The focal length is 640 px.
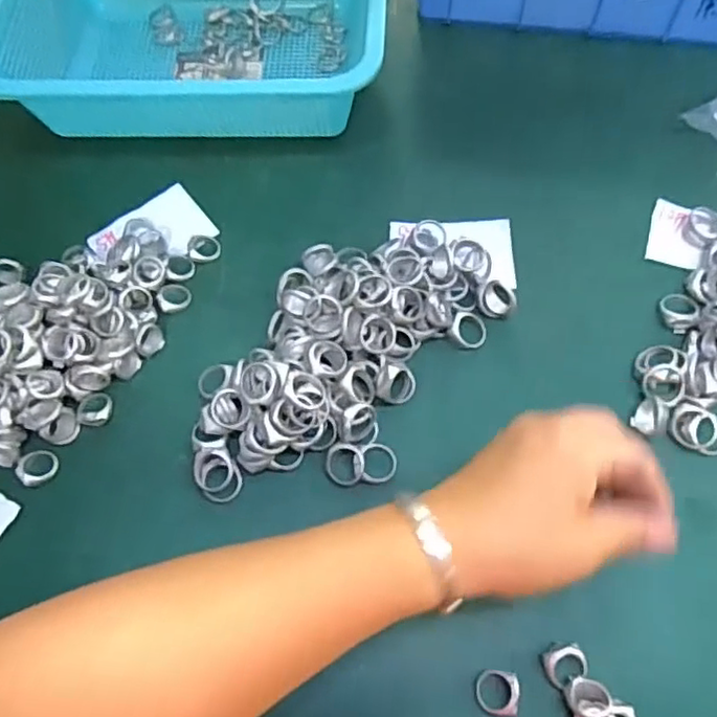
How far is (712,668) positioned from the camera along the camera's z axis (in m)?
0.320

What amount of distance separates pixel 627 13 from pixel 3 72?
0.441 m

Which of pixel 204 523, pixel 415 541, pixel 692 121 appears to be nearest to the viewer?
pixel 415 541

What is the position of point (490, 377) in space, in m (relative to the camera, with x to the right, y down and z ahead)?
(0.080, 0.011, 0.388)

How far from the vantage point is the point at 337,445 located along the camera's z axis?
14.31 inches

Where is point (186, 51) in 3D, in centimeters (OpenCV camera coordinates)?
(-13.5, -24.1, 50.5)

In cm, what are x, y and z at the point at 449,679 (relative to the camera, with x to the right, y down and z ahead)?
(4.5, 15.8, 31.7)

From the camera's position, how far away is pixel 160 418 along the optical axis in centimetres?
38.3

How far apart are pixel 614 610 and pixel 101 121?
44.9 cm

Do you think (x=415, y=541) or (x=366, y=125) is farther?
(x=366, y=125)

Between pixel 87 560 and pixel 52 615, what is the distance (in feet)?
0.412

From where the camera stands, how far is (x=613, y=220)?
0.436 meters

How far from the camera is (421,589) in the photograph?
9.97 inches

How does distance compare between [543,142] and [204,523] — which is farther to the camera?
[543,142]

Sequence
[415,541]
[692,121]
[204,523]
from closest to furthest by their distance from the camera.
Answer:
[415,541]
[204,523]
[692,121]

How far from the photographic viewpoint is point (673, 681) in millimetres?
319

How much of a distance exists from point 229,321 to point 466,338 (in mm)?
149

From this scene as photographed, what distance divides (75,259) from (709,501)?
1.330 feet

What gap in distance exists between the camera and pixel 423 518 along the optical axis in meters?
0.265

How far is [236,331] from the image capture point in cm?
40.4

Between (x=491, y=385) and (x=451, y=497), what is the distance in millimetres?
129

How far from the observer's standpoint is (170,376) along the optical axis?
1.290ft
